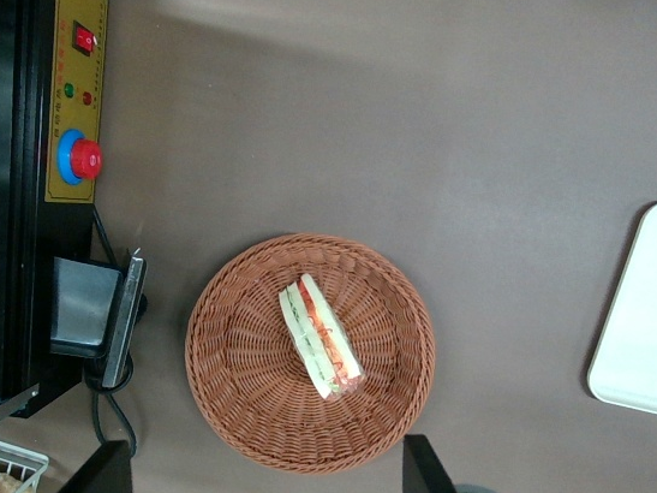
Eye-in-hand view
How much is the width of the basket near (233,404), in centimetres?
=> 29.0 cm
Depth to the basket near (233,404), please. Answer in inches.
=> 23.0 in
